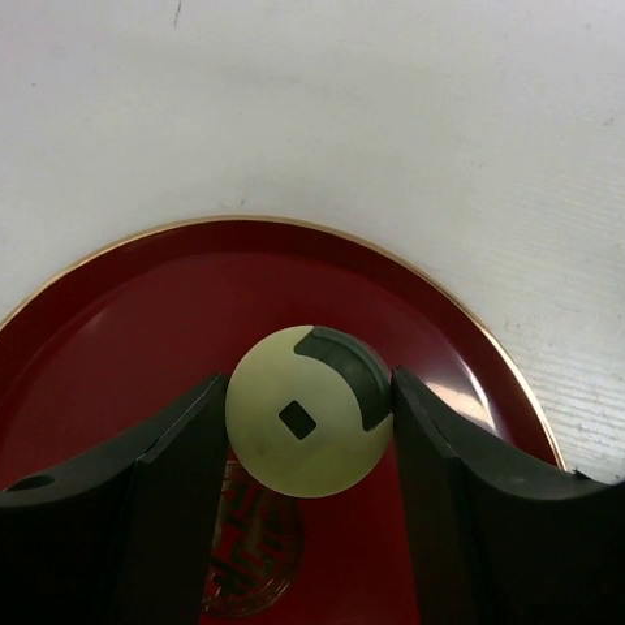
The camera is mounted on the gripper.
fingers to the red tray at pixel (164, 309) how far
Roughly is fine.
15cm.
